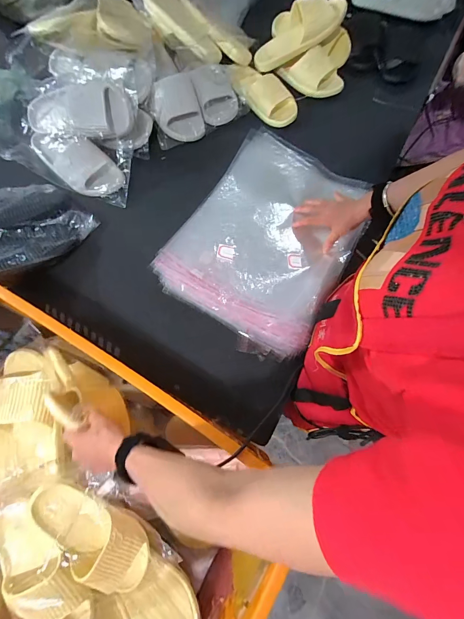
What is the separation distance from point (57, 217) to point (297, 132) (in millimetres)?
642

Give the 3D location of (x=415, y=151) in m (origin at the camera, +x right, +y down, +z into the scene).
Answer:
(0.690, -0.592, 1.102)

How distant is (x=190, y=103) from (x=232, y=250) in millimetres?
428

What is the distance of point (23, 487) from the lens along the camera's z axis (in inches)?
20.35

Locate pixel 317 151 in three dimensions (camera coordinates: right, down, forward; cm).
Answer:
(24.4, -45.3, 84.5)

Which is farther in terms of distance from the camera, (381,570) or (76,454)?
(76,454)

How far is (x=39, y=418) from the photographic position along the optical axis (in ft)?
1.694

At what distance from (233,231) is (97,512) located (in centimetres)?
57.4

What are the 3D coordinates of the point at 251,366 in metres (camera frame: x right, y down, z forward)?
(0.038, 0.109, 0.567)

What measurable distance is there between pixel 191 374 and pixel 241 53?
866mm

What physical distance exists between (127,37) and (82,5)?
0.729 ft

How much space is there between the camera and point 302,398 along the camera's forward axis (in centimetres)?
52.5

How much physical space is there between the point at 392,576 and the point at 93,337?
578 millimetres

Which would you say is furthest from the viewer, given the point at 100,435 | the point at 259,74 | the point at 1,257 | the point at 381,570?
the point at 259,74

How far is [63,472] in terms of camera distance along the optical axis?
519 mm

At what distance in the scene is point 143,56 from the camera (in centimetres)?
72.2

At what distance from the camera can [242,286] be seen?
0.578 meters

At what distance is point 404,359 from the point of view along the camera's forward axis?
200mm

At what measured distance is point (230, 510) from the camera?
24.9cm

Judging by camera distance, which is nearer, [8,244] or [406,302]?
[406,302]

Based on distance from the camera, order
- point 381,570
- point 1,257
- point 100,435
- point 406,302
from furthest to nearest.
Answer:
point 1,257 → point 100,435 → point 406,302 → point 381,570

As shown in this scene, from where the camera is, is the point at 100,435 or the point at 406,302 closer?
the point at 406,302

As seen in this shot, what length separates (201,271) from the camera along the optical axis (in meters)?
0.582
